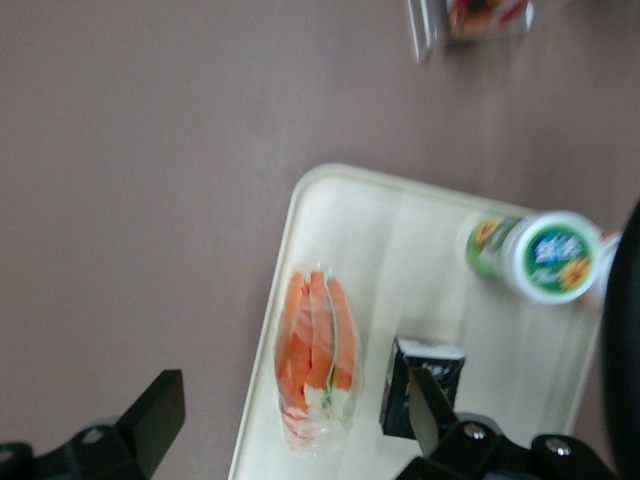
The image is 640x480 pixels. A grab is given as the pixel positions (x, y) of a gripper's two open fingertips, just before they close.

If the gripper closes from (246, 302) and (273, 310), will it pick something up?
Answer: No

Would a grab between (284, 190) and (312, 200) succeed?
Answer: Yes

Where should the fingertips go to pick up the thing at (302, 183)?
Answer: [[269, 236], [301, 246]]

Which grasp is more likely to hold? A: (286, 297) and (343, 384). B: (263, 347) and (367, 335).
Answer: B

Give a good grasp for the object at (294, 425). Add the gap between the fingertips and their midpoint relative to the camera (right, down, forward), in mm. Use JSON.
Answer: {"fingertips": [[263, 364], [371, 359]], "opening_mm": 87, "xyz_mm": [-6, 98, 311]}

